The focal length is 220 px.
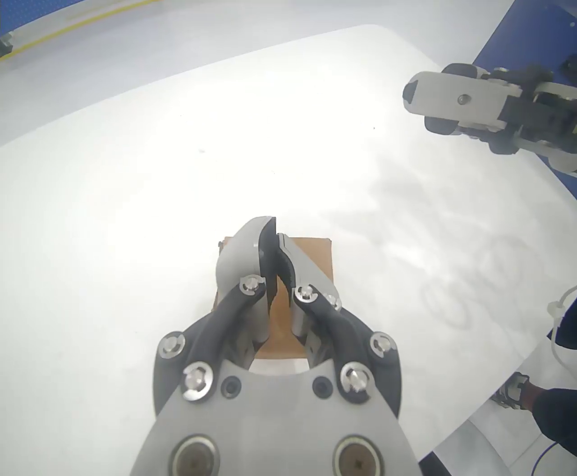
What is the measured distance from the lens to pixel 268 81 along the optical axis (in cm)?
35.5

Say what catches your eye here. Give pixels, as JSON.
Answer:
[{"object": "carton", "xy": [318, 258]}]

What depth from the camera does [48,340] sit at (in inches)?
7.99

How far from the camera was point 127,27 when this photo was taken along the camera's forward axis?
1.70 metres

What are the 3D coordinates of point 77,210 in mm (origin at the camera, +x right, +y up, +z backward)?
(-256, 35, -258)

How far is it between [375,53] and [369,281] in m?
0.44

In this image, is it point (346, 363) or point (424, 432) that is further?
point (424, 432)

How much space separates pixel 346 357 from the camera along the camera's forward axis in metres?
0.07

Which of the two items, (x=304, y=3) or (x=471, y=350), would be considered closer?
(x=471, y=350)

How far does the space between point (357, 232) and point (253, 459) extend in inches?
9.47

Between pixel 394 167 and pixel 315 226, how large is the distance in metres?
0.15

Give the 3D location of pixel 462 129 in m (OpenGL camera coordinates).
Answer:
(0.165, 0.098, -0.184)

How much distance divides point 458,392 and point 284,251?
24.2cm

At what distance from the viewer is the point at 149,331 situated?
0.21 m

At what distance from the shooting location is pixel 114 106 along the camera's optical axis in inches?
12.78

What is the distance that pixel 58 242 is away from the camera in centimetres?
24.2

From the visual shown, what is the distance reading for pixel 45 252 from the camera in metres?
0.24

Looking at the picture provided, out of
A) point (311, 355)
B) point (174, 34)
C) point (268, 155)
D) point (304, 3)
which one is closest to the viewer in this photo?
point (311, 355)
